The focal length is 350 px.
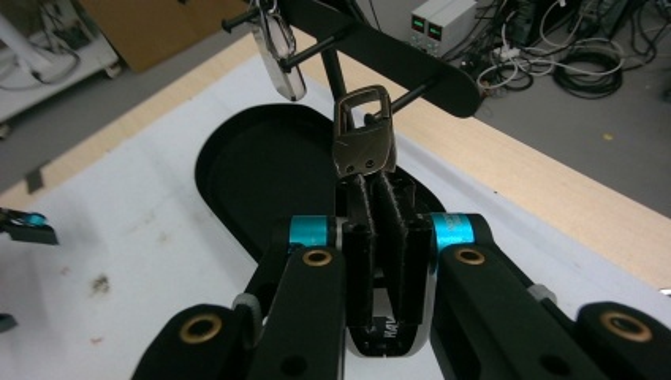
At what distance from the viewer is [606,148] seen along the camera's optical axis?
3.482ft

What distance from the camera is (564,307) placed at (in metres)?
0.264

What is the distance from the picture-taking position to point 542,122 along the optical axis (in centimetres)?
115.6

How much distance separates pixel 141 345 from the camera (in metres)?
0.302

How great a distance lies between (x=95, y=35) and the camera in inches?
67.61

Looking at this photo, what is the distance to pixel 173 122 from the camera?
18.10 inches

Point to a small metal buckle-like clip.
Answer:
[363, 143]

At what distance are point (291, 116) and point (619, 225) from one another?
0.349 metres

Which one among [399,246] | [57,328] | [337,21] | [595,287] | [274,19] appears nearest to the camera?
[399,246]

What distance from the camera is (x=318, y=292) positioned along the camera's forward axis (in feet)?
0.199

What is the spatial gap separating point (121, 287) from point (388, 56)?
13.09 inches

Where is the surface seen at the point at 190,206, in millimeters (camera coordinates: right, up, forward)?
(-159, -19, 378)

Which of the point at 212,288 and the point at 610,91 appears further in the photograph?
the point at 610,91

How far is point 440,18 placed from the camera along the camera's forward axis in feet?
4.315

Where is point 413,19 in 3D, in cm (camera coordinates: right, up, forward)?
(32.0, 68.9, 139.0)

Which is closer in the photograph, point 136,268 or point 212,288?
point 212,288

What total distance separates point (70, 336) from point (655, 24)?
1.923 metres

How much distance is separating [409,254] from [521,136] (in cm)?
123.7

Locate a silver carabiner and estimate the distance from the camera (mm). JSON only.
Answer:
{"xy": [279, 48], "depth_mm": 240}
